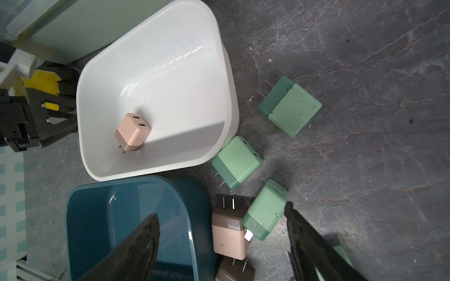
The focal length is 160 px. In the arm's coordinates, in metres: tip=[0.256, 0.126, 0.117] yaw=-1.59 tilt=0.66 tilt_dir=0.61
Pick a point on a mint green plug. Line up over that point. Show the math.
Mint green plug: at (264, 213)
Going straight down, the gripper lands at: (259, 186)
Error right in the image ~ 0.013 m
Error up in the image ~ -0.014 m
Image right, in the arm's axes = (cos(yaw), sin(yaw)) = (cos(-1.59), sin(-1.59)) = (-0.019, -1.000)
Image up, in the arm's axes = (-sin(yaw), cos(yaw)) = (1.000, -0.019)
Move = error right * image right + error up * image up = 0.013 * (-0.019, -1.000) + (-0.014) * (1.000, -0.019) = (-0.014, -0.013) m
New position = tip + move = (0.256, 0.126) + (-0.014, -0.013) = (0.242, 0.113) m
Distance to move = sqrt((-0.014)**2 + (-0.013)**2) = 0.019 m
Lined up before moving (within 0.02 m)? 0.019 < 0.02, so yes
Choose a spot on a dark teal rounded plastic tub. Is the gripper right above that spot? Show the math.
Dark teal rounded plastic tub: at (108, 207)
Going straight down, the gripper lands at: (259, 186)
Error right in the image ~ -0.290 m
Error up in the image ~ -0.067 m
Image right, in the arm's axes = (cos(yaw), sin(yaw)) = (cos(-1.59), sin(-1.59)) = (-0.019, -1.000)
Image up, in the arm's axes = (-sin(yaw), cos(yaw)) = (1.000, -0.019)
Move = error right * image right + error up * image up = -0.290 * (-0.019, -1.000) + (-0.067) * (1.000, -0.019) = (-0.061, 0.291) m
New position = tip + move = (0.256, 0.126) + (-0.061, 0.291) = (0.195, 0.417) m
Distance to move = sqrt((-0.061)**2 + 0.291**2) = 0.297 m
Lined up (within 0.02 m)? 0.297 >= 0.02, so no
